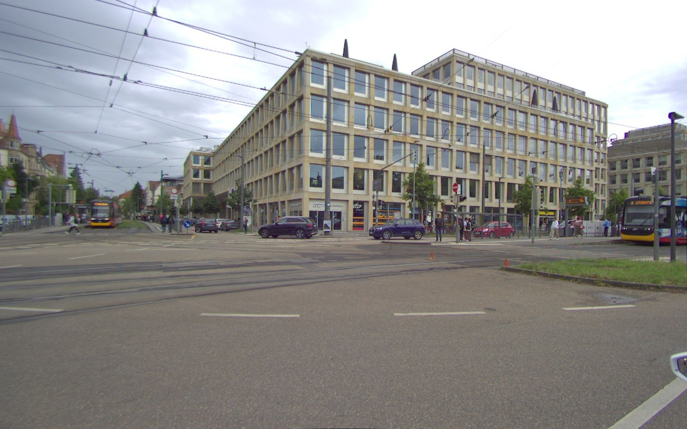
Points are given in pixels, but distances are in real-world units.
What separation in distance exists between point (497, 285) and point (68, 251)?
1434 cm

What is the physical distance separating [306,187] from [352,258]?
26909mm

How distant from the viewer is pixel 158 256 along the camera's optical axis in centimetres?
1214

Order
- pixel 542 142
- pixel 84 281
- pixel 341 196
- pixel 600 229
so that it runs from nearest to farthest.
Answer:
pixel 84 281 → pixel 600 229 → pixel 341 196 → pixel 542 142

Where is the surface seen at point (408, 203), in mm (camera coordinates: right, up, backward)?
(7141, 1440, -40085)

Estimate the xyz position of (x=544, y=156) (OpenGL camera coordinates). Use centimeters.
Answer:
(3321, 977, -5899)

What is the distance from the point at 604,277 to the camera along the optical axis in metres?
8.21

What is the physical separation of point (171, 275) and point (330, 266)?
427 centimetres

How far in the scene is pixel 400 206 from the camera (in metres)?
45.0

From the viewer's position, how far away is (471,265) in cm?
1118

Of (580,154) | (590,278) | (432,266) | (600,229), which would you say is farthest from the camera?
(580,154)

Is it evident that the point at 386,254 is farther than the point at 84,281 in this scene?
Yes

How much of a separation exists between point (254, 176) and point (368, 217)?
75.7 ft

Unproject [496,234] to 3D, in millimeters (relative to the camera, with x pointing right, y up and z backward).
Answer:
(11833, -1314, -27726)

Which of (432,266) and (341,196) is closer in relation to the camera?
(432,266)

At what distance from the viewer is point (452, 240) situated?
23.2m

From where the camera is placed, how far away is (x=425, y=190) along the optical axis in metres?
36.1

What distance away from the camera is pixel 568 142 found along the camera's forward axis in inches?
2469

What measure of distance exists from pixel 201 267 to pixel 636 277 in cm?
1080

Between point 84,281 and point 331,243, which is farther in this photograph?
point 331,243

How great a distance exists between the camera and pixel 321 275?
28.6ft

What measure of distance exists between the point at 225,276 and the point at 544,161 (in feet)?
207

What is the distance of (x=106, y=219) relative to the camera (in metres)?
42.9
